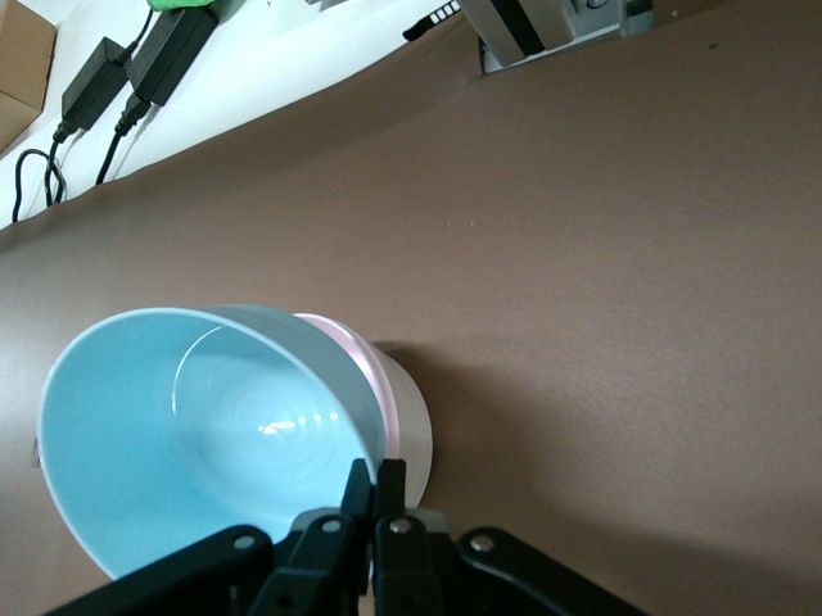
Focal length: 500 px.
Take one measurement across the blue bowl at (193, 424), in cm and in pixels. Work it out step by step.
Actual span ~ 11.2 cm
Edge pixels: (42, 463), (368, 387)
Span in the image = sqrt((368 - 42)**2 + (463 - 387)**2) = 335 px
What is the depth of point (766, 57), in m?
0.197
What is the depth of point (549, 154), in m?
0.241
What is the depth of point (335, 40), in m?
0.370
